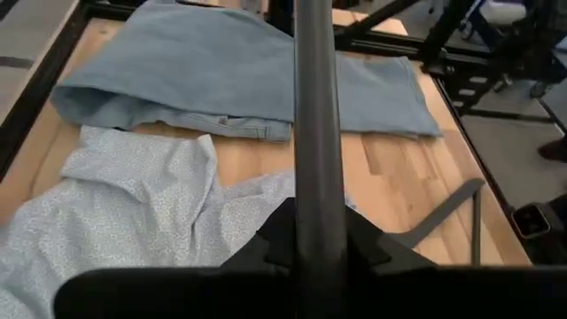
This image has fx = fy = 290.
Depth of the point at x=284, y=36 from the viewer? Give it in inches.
22.3
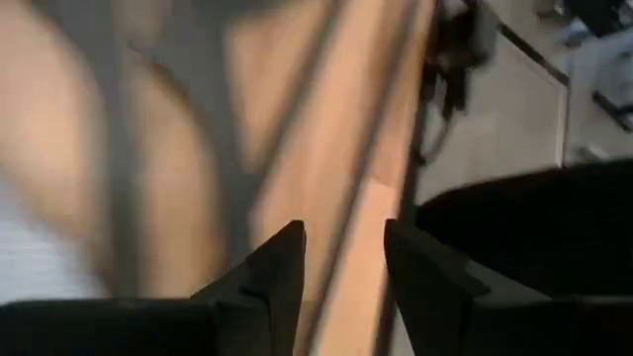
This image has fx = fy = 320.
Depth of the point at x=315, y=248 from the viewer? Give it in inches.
8.7
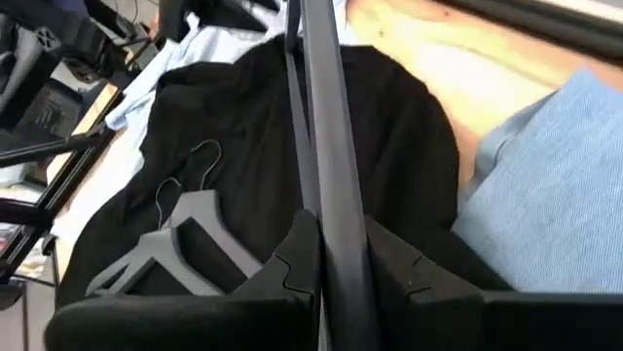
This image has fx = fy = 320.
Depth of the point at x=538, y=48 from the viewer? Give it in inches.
10.6
